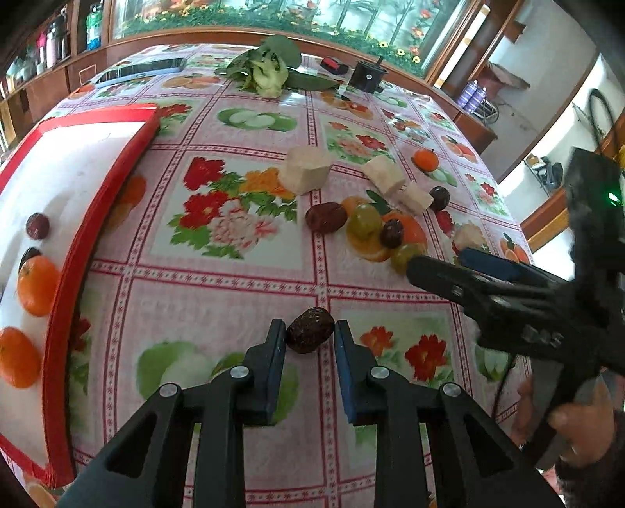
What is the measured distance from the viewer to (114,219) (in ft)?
0.41

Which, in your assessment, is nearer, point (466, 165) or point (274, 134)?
point (274, 134)

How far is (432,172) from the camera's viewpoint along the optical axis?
279mm

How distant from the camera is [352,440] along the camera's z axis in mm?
108

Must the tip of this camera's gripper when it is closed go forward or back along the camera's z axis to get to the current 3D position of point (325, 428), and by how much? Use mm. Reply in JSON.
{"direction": "back", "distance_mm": 22}

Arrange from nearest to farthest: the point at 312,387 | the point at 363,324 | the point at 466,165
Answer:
the point at 312,387
the point at 363,324
the point at 466,165

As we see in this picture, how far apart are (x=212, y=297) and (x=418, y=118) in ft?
1.59

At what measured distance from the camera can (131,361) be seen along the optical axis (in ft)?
0.31

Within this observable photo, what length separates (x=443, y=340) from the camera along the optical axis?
0.518 feet

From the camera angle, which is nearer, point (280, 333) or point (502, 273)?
point (280, 333)

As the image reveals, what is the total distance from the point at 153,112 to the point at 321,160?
15.4 centimetres

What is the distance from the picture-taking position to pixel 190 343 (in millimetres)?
110

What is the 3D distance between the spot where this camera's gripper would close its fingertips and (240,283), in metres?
0.05

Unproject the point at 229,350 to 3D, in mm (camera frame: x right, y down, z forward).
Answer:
(-42, 45, 115)

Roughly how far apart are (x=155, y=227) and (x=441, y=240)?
0.25 meters

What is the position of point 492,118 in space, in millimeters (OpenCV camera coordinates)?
(1191, -952, 1004)

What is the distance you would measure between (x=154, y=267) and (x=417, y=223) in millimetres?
220

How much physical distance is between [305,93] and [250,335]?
0.34 meters

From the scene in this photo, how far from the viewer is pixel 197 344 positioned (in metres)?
0.11

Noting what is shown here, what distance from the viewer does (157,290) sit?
11.7 cm

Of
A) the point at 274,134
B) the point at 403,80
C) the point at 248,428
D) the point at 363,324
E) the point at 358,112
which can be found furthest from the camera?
the point at 403,80

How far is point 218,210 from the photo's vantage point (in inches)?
6.04

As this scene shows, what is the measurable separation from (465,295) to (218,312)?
0.13 meters

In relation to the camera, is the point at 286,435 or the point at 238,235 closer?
the point at 286,435

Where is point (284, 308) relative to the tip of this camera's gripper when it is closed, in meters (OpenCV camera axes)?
(-0.014, -0.010, 0.005)

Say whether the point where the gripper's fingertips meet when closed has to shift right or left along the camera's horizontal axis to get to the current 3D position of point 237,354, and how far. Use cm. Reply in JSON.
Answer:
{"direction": "left", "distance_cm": 3.7}

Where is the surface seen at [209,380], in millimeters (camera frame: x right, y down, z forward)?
(-51, 59, 105)
